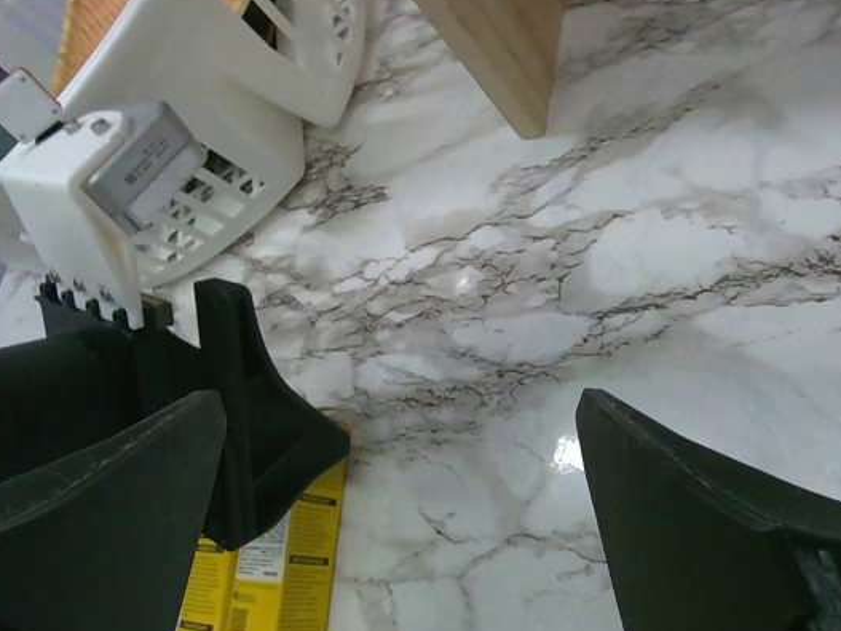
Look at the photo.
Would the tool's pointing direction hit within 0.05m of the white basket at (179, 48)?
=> No
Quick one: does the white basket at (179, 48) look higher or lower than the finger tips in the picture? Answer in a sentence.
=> The white basket at (179, 48) is higher in the picture.
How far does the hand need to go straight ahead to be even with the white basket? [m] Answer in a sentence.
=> The remaining forward travel before the fingers are even with the white basket is 0.242m.
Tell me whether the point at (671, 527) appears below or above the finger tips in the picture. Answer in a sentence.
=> In the picture, the point at (671, 527) is below the finger tips.
